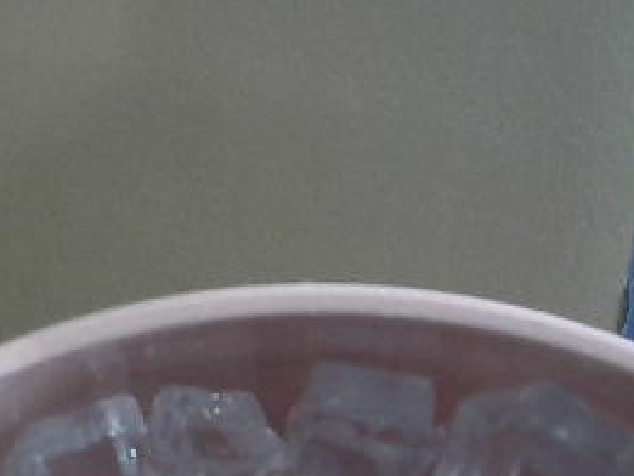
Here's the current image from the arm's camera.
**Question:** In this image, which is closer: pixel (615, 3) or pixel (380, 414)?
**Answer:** In the comparison between pixel (615, 3) and pixel (380, 414), the closer to the camera is pixel (380, 414).

